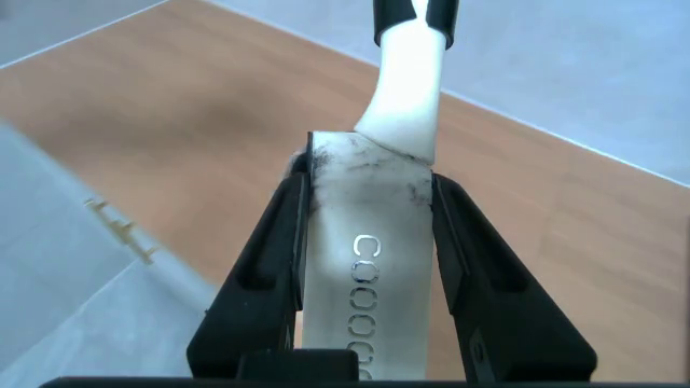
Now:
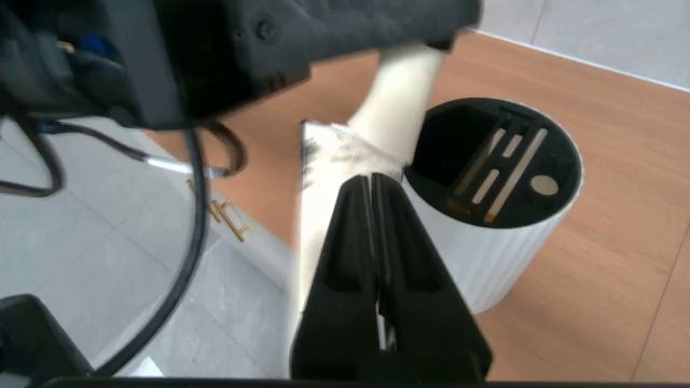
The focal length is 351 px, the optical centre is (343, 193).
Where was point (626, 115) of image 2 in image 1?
[506, 152]
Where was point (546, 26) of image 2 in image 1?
[443, 70]
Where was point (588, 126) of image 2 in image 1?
[475, 159]
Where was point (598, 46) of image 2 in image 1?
[484, 92]
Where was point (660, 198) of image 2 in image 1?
[526, 223]
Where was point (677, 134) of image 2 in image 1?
[542, 169]
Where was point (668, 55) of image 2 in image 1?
[534, 104]
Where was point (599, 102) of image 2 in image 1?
[486, 139]
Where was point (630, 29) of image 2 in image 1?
[506, 80]
